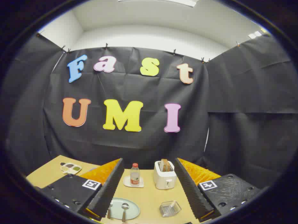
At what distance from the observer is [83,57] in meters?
0.853

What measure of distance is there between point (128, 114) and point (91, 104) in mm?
369

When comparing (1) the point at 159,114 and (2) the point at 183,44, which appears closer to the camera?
(1) the point at 159,114

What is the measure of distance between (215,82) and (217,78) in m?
0.067

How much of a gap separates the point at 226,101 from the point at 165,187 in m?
0.911

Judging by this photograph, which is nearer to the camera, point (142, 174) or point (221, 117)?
point (142, 174)

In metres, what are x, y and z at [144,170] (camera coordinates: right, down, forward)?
(-0.046, 0.556, 0.720)

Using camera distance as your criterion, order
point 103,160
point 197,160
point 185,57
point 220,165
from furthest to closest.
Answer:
1. point 185,57
2. point 197,160
3. point 103,160
4. point 220,165

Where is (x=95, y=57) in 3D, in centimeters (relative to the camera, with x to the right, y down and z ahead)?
(-58.9, -69.7, 87.5)

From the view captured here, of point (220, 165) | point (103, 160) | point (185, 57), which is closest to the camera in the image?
point (220, 165)

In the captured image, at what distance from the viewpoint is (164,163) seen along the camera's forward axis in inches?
21.95

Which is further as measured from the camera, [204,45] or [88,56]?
[204,45]

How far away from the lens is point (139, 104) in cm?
92.0

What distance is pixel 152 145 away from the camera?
89.7 cm

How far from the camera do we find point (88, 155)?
799 millimetres

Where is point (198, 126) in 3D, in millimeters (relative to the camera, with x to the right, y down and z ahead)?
(491, 170, 937)

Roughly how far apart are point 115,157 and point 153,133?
0.454 meters

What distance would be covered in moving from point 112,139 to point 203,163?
973 millimetres

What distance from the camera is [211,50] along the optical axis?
1069mm

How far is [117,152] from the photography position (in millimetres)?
850

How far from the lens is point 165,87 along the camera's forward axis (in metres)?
0.958

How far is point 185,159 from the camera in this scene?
0.909 m

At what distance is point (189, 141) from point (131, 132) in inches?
22.46
